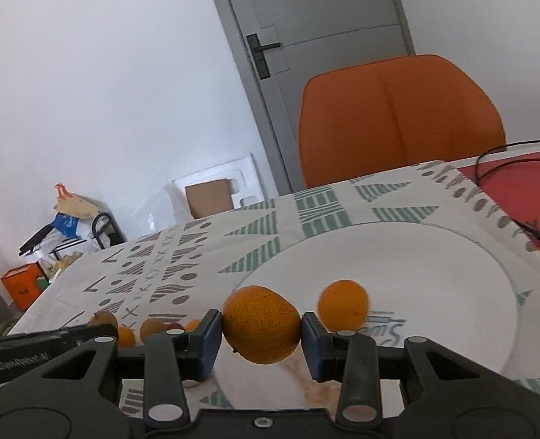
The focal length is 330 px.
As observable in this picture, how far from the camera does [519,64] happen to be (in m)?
0.673

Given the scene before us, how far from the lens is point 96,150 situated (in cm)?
168.2

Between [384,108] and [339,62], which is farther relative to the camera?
[339,62]

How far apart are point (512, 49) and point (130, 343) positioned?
1122mm

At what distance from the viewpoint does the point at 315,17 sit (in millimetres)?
1368

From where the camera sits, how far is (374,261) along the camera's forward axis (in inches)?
10.45

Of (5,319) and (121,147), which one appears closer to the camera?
(121,147)

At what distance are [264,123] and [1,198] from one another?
6.344ft

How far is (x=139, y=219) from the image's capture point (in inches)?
68.17

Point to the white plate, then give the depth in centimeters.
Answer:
[453,256], 22.3 centimeters

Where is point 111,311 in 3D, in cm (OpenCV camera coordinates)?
(-18.3, 10.4, 34.0)

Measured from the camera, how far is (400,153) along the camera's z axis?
68.7 cm

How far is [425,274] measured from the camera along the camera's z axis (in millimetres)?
235

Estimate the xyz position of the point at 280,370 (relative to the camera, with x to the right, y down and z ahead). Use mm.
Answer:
(7, 100, 205)

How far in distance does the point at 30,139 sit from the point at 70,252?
2.543 ft

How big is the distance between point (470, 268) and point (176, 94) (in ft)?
5.346

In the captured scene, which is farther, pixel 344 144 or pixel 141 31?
pixel 141 31

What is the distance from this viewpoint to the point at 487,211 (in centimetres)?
28.0
